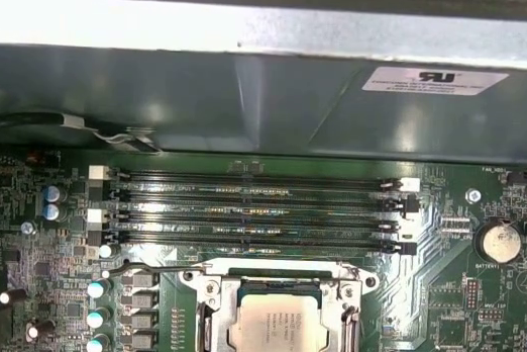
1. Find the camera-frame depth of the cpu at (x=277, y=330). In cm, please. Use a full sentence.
The estimated depth of the cpu at (x=277, y=330) from the camera is 20.3 cm.
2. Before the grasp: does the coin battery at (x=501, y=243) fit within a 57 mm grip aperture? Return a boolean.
True
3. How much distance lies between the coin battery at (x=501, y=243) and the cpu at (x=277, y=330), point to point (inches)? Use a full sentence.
The 3D distance between the coin battery at (x=501, y=243) and the cpu at (x=277, y=330) comes to 4.9 in.
